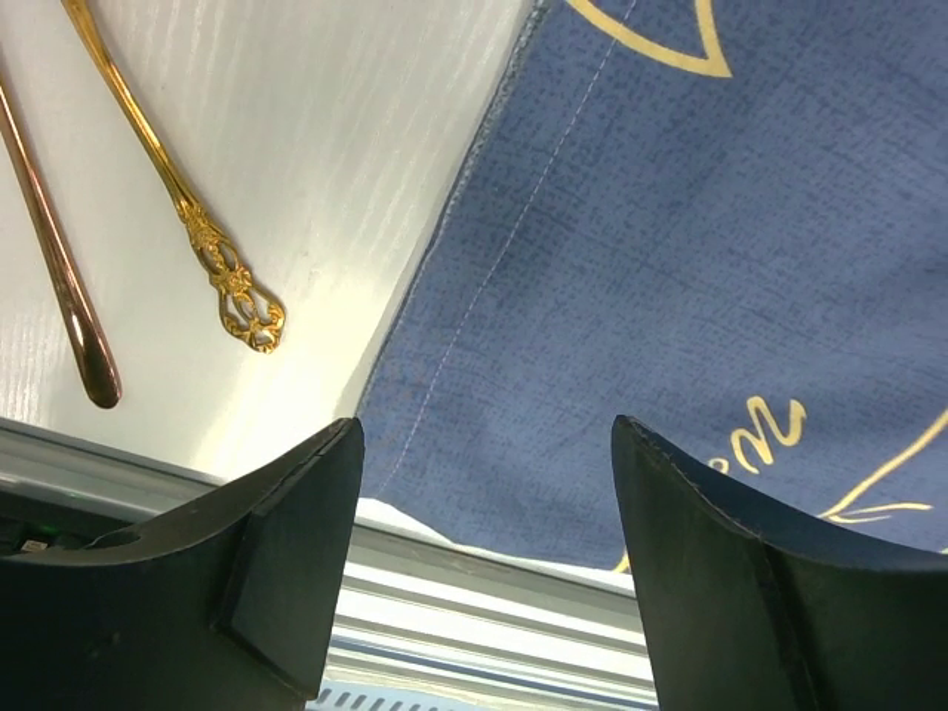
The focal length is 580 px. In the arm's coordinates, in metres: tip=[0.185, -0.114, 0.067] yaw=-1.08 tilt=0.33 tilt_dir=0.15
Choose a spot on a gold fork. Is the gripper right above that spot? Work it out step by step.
Gold fork: pixel (252, 311)
Spot straight below the gripper: (469, 331)
Gap right in the picture ≈ -0.070 m
Gap up in the picture ≈ 0.010 m
Picture right, in the arm's axes = (cos(yaw), sin(yaw)) = (cos(-1.08), sin(-1.08)) = (0.471, -0.882)
Picture up, in the arm's axes = (-sin(yaw), cos(yaw)) = (0.882, 0.471)
Move = gap right × picture right + gap up × picture up = -0.070 × (0.471, -0.882) + 0.010 × (0.882, 0.471) = (-0.024, 0.066) m
Goal = tip + move = (0.185, -0.114) + (-0.024, 0.066) = (0.161, -0.048) m
Length of the move = √((-0.024)² + 0.066²) = 0.070 m
Lined up (within 0.02 m)? 0.070 ≥ 0.02, so no
